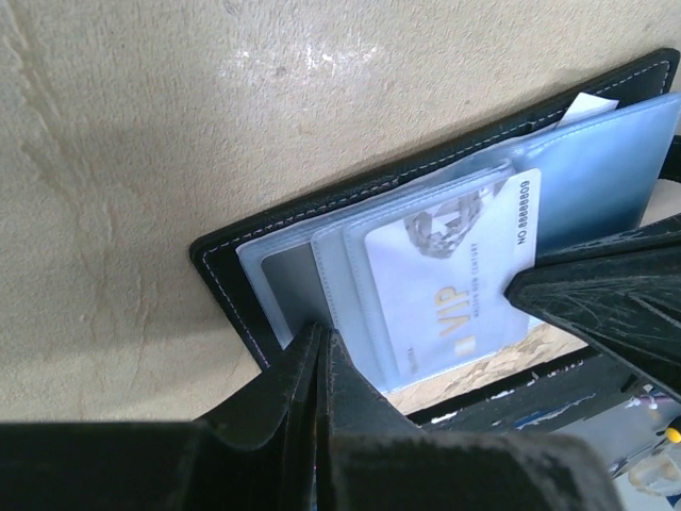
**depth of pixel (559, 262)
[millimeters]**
about 153 mm

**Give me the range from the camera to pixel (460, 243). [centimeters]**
about 14.2 cm

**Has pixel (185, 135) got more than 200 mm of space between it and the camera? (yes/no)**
no

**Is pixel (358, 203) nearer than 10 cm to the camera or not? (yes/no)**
no

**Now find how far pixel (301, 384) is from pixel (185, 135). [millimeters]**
about 58 mm

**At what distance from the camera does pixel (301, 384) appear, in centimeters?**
about 9.4 cm

